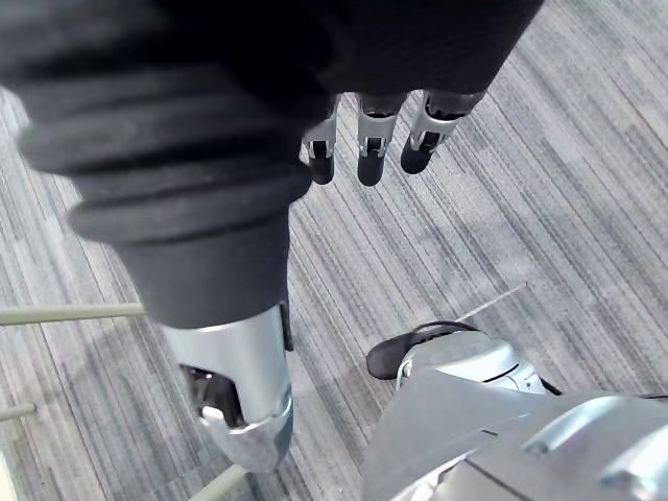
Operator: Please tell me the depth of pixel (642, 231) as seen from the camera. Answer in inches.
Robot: That's 20.3 in.
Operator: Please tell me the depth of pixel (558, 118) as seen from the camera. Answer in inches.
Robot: About 22.3 in from the camera.
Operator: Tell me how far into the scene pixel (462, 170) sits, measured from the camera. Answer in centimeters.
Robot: The camera is 58.7 cm from pixel (462, 170).
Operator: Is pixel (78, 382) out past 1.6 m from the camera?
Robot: no
